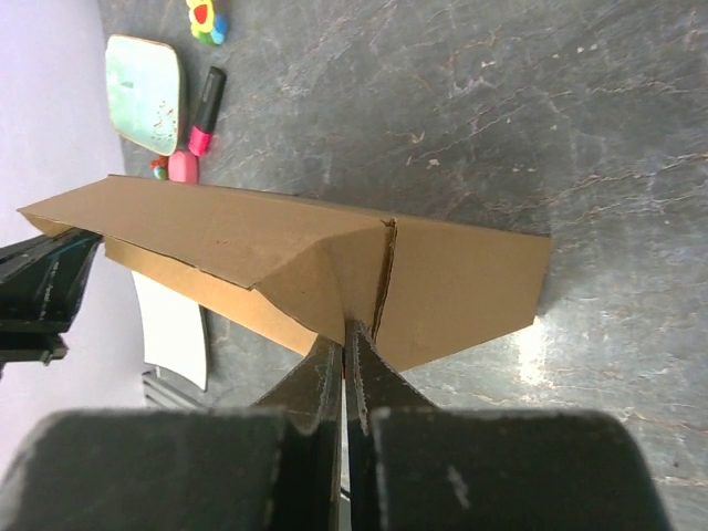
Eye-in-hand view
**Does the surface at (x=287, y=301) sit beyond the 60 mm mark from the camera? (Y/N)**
Y.

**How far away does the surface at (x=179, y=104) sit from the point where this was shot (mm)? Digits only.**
520

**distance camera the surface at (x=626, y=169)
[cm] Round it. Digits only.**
25

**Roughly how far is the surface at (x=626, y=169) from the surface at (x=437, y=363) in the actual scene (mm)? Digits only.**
202

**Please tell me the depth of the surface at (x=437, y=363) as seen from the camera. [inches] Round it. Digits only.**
14

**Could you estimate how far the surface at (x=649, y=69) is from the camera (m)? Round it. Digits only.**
0.23

